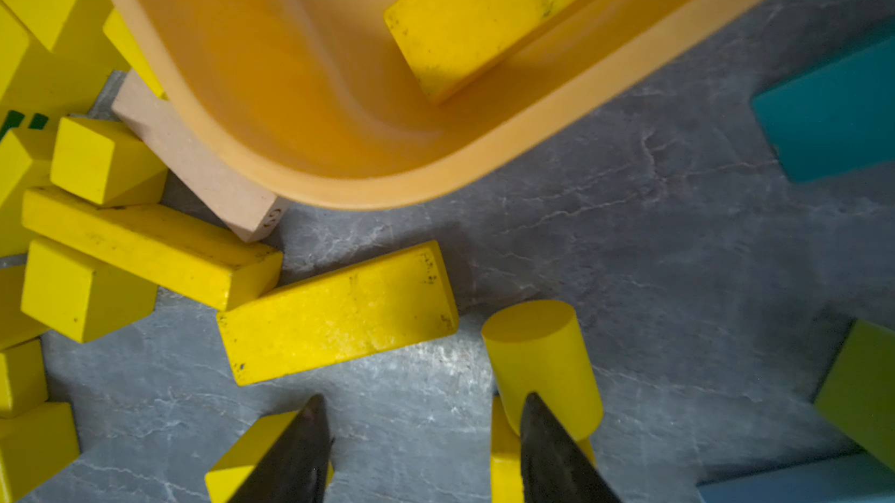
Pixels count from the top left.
Imagine arms parked at each side of the frame. Which arm, left or right, would need to stretch less to reach the long yellow bar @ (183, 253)? Answer in JSON.
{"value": "left"}
Is it true that the long yellow bar is anywhere but the right half of the image? Answer in JSON.
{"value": "yes"}
If the arm reached for the image centre instead of the yellow cube @ (82, 295), which way would it need to shift to reach the yellow cube @ (82, 295), left or right? Answer in JSON.
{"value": "left"}
If the yellow cube @ (82, 295) were nudged slightly to the left in the image, would the gap between it and the yellow cylinder @ (534, 336) in the photo shrink? Answer in JSON.
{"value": "no"}
Rotating the picture 90 degrees counterclockwise, which would sit farther right, the yellow cylinder @ (534, 336) or the long yellow bar? Answer in JSON.
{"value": "the yellow cylinder"}
